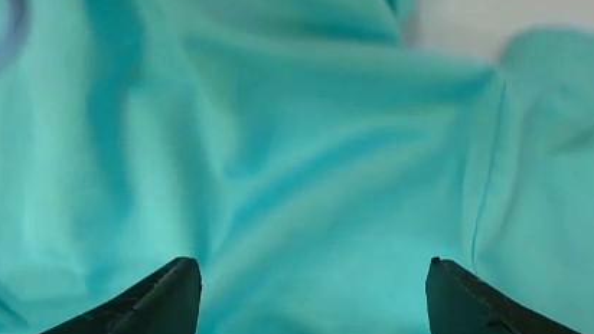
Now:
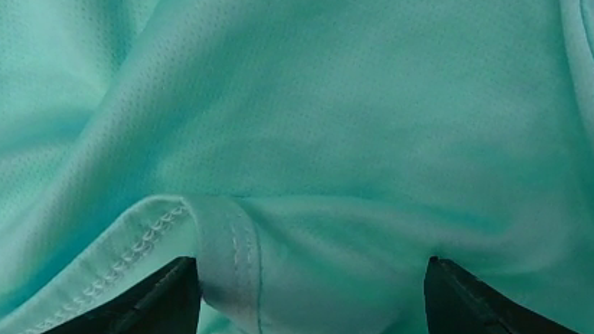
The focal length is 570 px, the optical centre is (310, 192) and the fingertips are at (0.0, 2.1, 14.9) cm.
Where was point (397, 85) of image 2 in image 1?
[370, 286]
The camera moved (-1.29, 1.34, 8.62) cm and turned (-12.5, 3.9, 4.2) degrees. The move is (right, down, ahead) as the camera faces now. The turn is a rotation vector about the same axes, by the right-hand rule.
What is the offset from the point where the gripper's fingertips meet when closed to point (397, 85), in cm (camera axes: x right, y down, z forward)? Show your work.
In image 1: (370, 286)
Lens distortion: small
Corrected for the turn = (370, 286) rotated by (12.5, -3.9, -4.2) degrees = (333, 158)
Parallax in y = 158 - 85 = 73 px
Pixels from centre = 158 - 192 = -34 px
Depth = (focal length · move down - pixels from centre · move ahead) / parallax = (570 · 1.34 - (-34) · 8.62) / 73 = (763.8 - (-293.08)) / 73 = 1056.88 / 73 = 14.5 cm
Right of the camera = (x - centre x) · depth / focal length = (397 - 310) · 14.5 / 570 = 2.2 cm
Down from the camera = (y - centre y) · depth / focal length = (85 - 192) · 14.5 / 570 = -2.7 cm
Offset = (right, down, depth) - fingertips = (2.2, -2.7, 14.5) - (0.0, 2.1, 14.9) = (2.2, -4.8, -0.4) cm
Between the fingers? no
